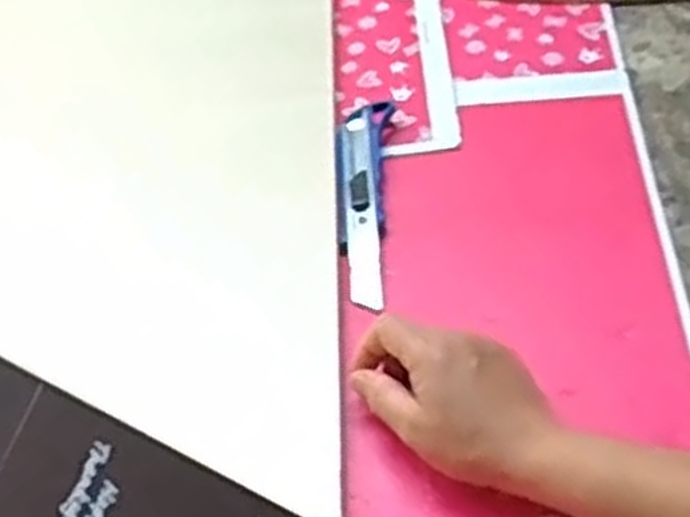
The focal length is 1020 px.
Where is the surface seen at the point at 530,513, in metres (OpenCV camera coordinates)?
(0.102, 0.140, 0.565)

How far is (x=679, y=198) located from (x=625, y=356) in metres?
0.151

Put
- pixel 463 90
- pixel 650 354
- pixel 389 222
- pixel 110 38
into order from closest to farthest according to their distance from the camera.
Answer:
pixel 650 354
pixel 389 222
pixel 463 90
pixel 110 38

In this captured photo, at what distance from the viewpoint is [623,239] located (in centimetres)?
73.6

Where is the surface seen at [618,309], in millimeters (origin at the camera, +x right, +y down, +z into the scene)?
(183, 34, 681)

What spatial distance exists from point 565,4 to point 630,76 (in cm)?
11.7

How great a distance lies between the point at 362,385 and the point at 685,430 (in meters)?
0.197

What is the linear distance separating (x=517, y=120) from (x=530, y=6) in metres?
0.194

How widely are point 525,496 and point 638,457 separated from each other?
0.070 metres

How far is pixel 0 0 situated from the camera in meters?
1.128

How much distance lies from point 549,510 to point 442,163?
31.0cm

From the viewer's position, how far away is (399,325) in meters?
0.581

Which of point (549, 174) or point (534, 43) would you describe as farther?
point (534, 43)

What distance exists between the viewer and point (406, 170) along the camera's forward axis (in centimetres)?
77.1

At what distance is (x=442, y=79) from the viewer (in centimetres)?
84.5

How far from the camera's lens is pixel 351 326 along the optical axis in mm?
664

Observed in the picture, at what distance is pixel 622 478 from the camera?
51.0cm

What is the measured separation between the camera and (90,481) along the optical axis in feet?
1.276

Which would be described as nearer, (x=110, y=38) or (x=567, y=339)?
(x=567, y=339)

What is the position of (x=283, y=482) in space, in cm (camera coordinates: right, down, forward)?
(-3.6, 13.3, 61.5)

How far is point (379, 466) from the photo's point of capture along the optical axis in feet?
1.942

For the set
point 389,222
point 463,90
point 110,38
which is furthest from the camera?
point 110,38
